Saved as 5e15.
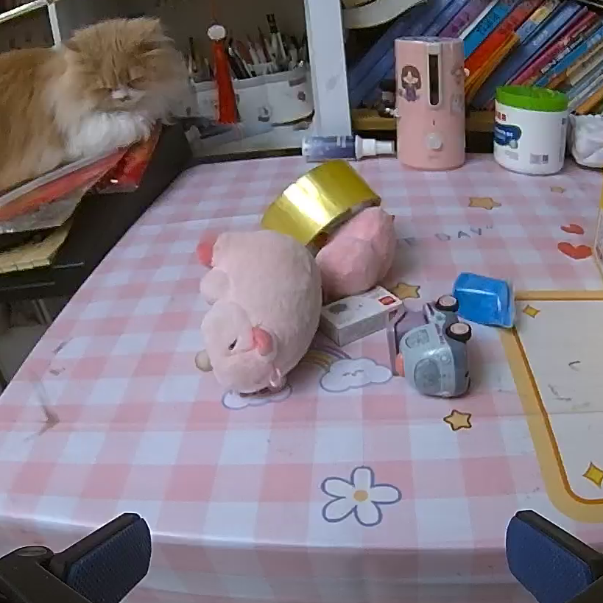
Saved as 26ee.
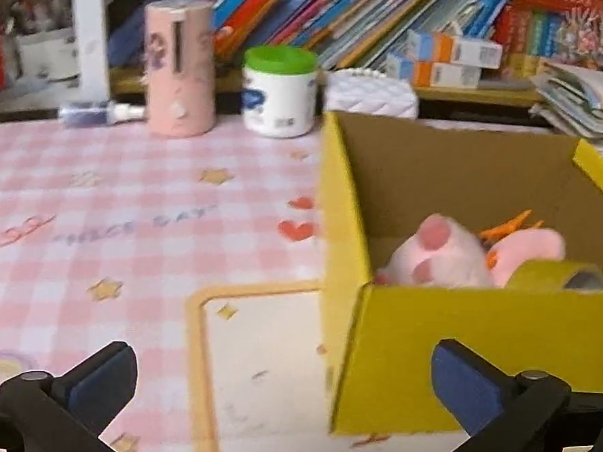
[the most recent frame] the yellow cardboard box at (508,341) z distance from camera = 24 cm
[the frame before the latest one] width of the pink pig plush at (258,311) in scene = 7 cm
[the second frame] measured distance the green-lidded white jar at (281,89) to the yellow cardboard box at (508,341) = 44 cm
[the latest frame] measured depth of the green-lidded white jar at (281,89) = 60 cm
